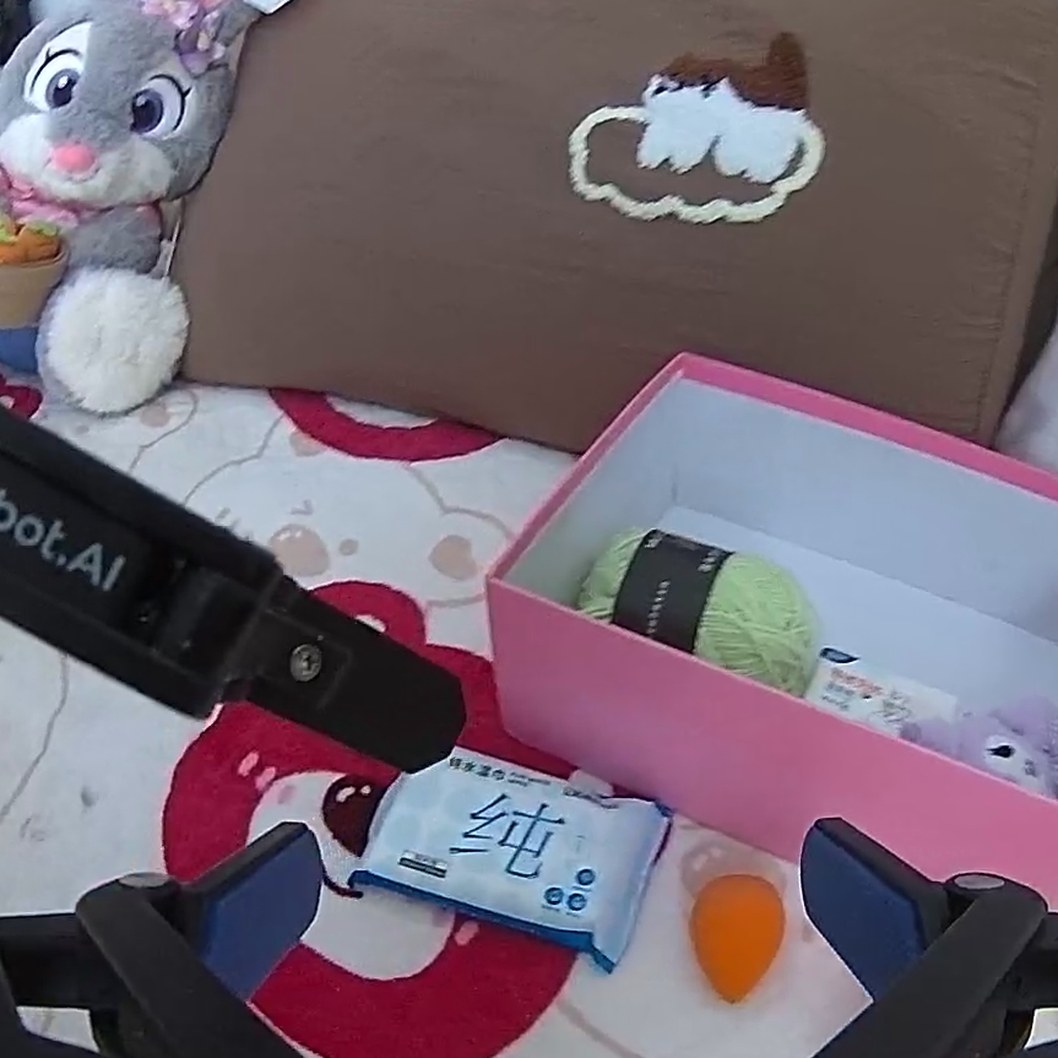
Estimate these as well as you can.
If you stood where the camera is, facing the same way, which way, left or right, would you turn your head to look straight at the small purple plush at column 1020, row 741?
right

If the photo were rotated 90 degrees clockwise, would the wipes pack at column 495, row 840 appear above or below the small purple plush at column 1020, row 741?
above

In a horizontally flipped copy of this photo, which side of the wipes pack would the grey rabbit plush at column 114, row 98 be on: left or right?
right

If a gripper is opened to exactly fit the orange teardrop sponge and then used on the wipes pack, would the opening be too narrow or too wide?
too narrow

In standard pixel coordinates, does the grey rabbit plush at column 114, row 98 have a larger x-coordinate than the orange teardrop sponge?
no

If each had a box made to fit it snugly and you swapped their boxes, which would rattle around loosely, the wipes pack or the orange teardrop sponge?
the orange teardrop sponge

